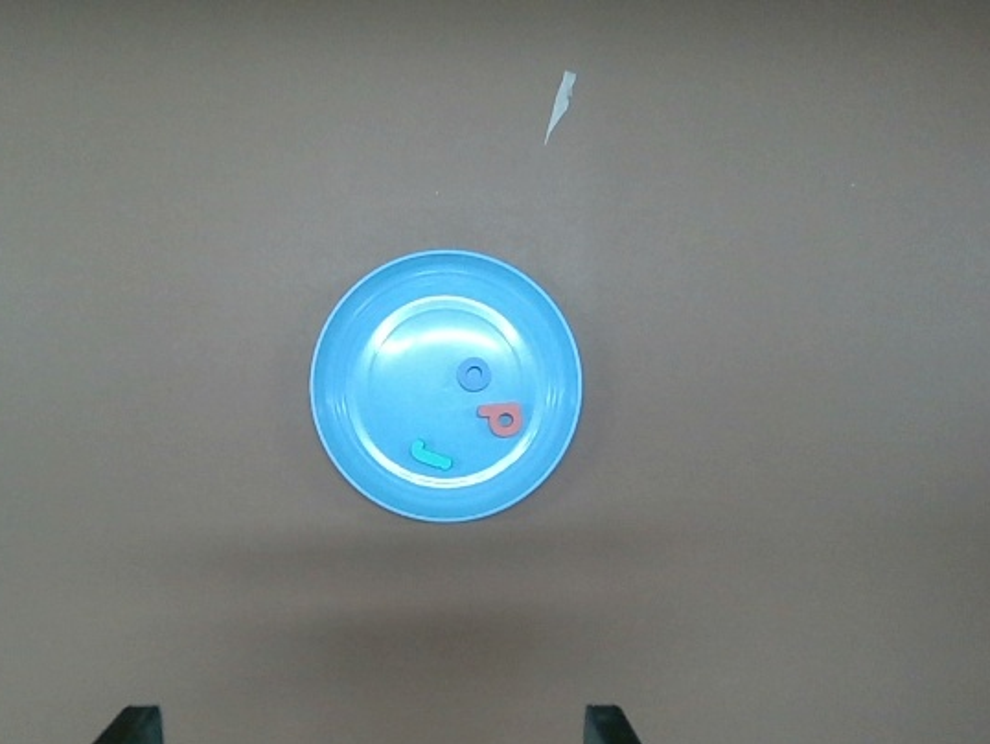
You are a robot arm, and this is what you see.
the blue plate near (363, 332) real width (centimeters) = 20.0
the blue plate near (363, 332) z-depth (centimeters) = 53.3
